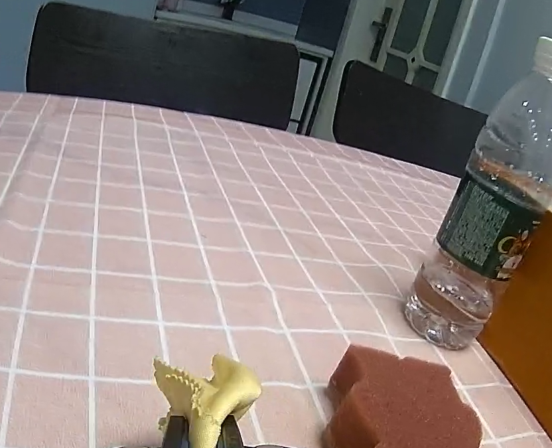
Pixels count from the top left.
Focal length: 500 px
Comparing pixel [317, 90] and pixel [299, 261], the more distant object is pixel [317, 90].
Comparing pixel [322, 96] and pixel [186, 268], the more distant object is pixel [322, 96].
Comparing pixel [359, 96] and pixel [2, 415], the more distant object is pixel [359, 96].
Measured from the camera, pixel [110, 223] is 369 mm away.
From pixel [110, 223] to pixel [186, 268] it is 77 mm.
